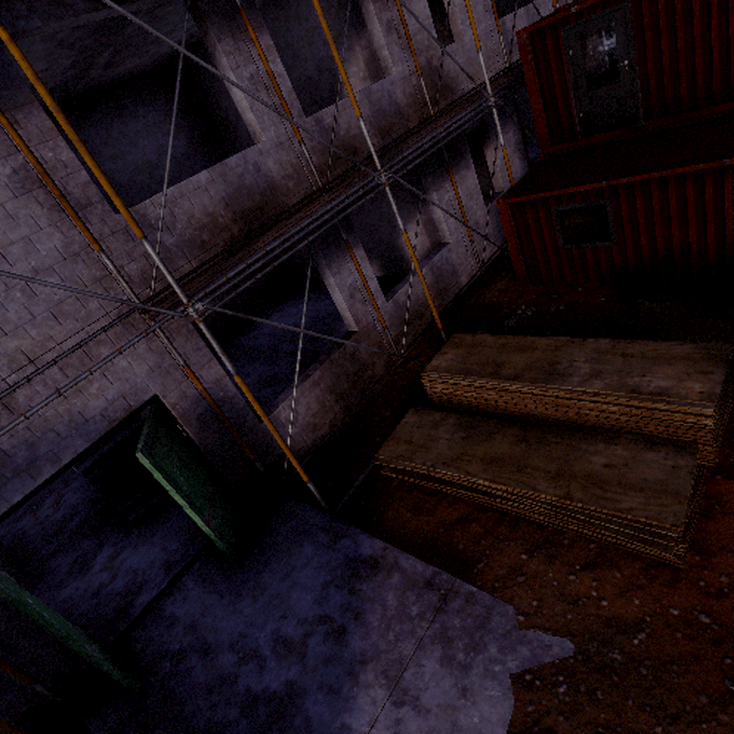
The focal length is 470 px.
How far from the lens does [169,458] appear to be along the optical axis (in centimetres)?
671

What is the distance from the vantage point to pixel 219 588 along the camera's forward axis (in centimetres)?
733

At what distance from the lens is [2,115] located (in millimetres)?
5465

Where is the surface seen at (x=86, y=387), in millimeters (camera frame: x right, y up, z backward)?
(-3834, -280, -6533)

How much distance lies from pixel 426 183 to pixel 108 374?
8.36 metres

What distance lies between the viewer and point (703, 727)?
4153mm

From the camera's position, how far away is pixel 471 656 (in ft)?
17.6

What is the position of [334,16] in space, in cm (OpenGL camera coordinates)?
(-72, 792, -1068)

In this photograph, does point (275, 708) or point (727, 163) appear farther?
point (727, 163)

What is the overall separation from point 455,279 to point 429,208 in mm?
1994

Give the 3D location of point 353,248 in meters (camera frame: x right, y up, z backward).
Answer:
(-0.26, 2.45, -9.79)

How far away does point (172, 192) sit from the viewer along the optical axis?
7.12 m

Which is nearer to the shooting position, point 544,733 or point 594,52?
point 544,733

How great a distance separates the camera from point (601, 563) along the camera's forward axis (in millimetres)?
5537

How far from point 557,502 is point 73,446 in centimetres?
641

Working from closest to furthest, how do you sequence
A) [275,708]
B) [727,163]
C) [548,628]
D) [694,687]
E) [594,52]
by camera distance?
1. [694,687]
2. [548,628]
3. [275,708]
4. [727,163]
5. [594,52]

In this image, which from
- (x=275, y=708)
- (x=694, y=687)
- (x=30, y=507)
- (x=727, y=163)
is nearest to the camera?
(x=694, y=687)

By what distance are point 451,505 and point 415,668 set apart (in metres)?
2.31

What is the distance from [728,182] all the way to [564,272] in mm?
3162

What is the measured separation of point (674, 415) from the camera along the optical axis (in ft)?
18.9

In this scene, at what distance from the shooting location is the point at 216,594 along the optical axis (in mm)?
7258

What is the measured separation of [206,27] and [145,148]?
8185 millimetres

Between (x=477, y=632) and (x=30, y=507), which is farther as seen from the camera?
(x=30, y=507)
